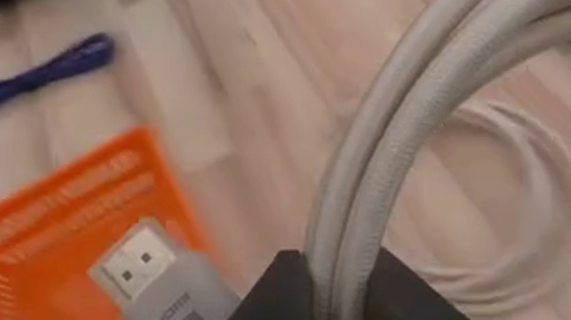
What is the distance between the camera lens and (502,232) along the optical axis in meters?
0.346

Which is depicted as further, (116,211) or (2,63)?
(2,63)

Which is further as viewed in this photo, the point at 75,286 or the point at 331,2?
the point at 331,2

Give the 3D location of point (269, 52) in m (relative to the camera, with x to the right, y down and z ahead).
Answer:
(-0.014, -0.087, 0.460)

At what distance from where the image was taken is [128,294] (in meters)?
0.111

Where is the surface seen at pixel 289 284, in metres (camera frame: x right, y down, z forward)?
(0.001, 0.019, 0.086)

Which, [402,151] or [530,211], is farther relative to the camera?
[530,211]

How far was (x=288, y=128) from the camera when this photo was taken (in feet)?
1.366

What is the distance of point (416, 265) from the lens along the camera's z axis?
0.344 metres

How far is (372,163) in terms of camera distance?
0.096m

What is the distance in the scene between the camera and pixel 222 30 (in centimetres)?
48.4

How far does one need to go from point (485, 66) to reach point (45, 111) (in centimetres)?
44.4

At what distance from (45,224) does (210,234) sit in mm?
113

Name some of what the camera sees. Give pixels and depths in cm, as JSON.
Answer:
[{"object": "white coil", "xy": [333, 253], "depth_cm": 9.6}]

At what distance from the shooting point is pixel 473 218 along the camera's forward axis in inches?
13.93

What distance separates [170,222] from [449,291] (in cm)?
18.7

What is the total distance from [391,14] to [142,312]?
15.56 inches

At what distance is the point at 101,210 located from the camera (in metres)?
0.391
